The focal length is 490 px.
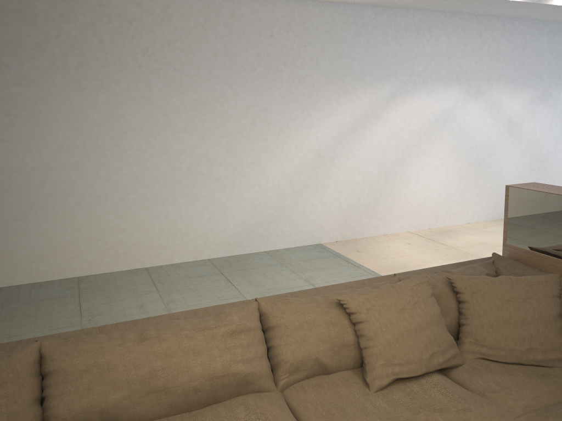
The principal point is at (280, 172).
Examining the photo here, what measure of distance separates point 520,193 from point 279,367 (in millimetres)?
1603

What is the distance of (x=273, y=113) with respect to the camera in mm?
4804

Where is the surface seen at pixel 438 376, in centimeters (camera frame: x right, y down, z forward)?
(61, 79, 188)

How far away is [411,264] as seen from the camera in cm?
447

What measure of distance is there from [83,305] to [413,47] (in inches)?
164

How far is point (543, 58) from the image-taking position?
620cm

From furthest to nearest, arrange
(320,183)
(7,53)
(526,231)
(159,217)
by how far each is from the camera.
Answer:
(320,183), (159,217), (7,53), (526,231)

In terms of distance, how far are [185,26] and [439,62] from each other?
2926 mm

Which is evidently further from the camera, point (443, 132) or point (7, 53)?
point (443, 132)

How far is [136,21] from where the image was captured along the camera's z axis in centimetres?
420

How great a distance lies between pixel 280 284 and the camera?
400 cm

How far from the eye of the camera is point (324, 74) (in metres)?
4.98

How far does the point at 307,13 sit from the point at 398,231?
2.62 meters

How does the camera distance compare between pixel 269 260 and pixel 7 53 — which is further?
pixel 269 260

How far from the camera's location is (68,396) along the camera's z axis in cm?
155

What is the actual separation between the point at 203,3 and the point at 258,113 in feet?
3.70

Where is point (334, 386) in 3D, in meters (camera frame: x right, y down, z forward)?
(0.20, 0.81, 1.83)

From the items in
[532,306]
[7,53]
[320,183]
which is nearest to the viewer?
[532,306]

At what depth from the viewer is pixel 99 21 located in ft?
13.4

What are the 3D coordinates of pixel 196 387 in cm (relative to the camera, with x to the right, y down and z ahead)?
(-29, 74, 166)

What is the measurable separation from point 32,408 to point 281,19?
13.1 feet

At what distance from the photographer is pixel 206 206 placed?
4.64 meters

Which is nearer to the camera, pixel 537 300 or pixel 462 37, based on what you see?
pixel 537 300
